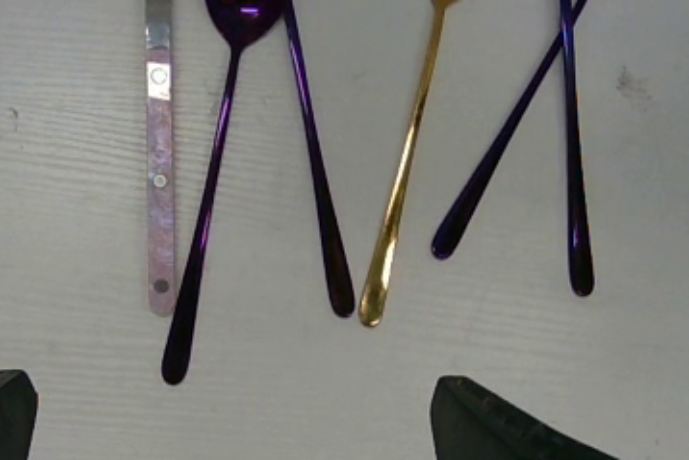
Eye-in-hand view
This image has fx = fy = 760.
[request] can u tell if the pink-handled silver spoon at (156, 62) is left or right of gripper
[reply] left
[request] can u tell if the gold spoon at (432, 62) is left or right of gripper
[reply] right
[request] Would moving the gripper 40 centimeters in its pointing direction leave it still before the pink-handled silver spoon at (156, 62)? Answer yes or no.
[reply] no
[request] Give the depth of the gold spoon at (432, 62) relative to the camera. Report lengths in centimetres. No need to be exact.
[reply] approximately 35 centimeters
